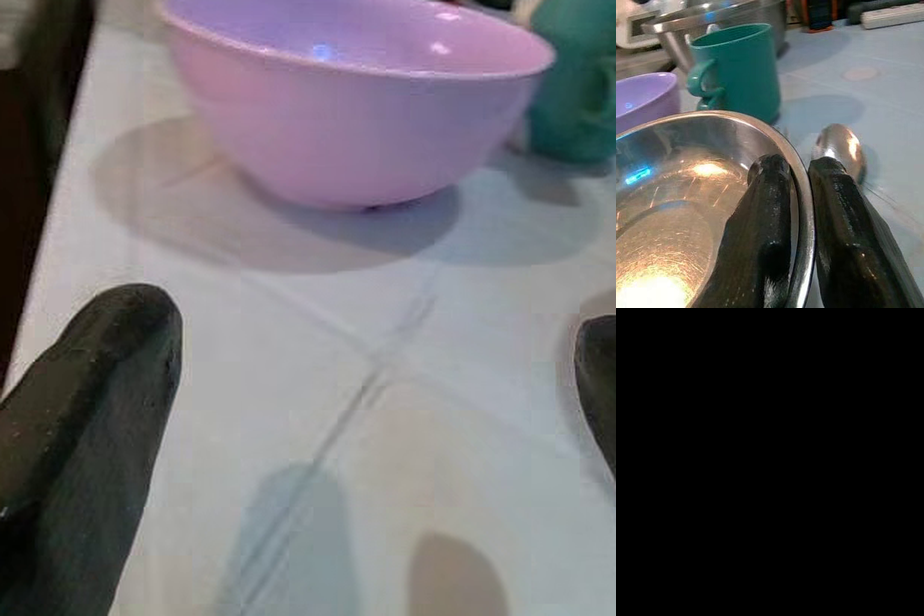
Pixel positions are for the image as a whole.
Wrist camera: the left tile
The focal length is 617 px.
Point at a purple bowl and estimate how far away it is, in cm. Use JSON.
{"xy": [353, 84], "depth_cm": 17.1}
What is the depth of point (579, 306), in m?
0.21
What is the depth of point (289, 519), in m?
0.13
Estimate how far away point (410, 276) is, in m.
0.21
